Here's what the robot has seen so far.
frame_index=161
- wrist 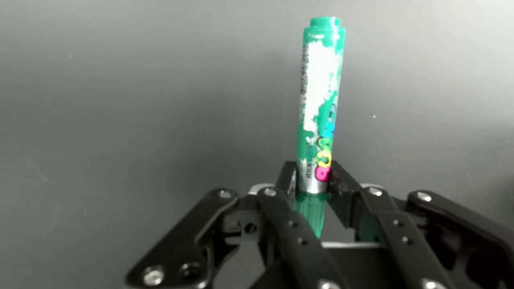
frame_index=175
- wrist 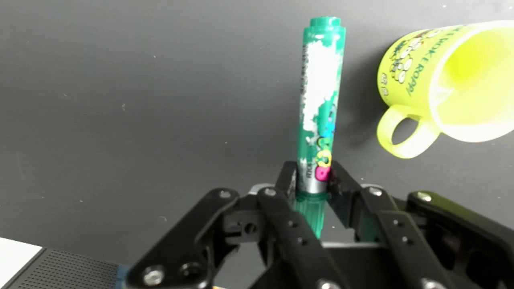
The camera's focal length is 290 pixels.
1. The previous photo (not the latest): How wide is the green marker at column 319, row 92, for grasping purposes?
17 millimeters
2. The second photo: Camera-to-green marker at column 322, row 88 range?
138 millimeters
